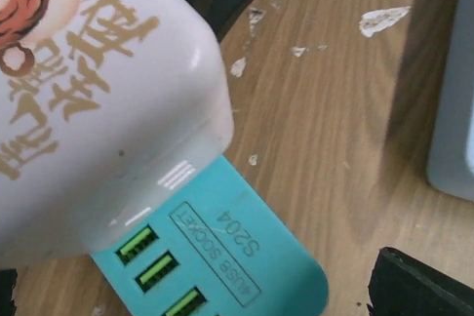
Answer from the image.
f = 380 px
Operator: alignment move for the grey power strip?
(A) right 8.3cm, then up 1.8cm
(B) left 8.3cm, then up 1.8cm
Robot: (A)
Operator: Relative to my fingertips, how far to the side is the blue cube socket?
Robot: right 0.6cm
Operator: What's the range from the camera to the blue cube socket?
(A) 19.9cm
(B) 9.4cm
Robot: (B)
